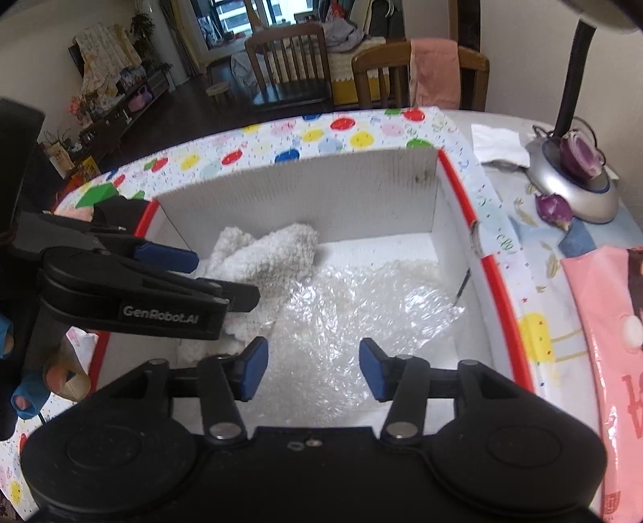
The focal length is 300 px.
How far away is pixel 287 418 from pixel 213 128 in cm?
257.9

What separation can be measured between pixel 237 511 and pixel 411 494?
0.029 metres

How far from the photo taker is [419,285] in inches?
9.19

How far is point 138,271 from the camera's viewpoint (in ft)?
0.386

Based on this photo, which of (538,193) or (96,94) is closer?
(538,193)

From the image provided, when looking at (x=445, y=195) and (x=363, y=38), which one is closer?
(x=445, y=195)

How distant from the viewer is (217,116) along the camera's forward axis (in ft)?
7.866

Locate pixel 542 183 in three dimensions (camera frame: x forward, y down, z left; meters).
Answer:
(0.303, -0.122, -0.302)

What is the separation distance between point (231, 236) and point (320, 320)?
114 millimetres

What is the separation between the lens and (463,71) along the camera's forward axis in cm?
73.6

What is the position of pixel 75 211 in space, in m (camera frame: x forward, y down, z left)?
(0.369, -0.106, 0.398)

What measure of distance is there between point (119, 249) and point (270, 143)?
365 millimetres

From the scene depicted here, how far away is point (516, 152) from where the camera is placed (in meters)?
0.340

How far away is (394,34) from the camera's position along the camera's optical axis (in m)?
1.356

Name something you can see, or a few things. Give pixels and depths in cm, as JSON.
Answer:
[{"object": "bubble wrap", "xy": [354, 306], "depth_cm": 26.1}, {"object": "white tissue", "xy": [498, 145], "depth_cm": 36.8}, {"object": "fluffy cloth", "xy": [265, 258], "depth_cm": 26.1}]

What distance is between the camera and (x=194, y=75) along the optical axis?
11.748 feet

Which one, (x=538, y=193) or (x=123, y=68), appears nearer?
(x=538, y=193)

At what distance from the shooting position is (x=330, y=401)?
22.2 cm
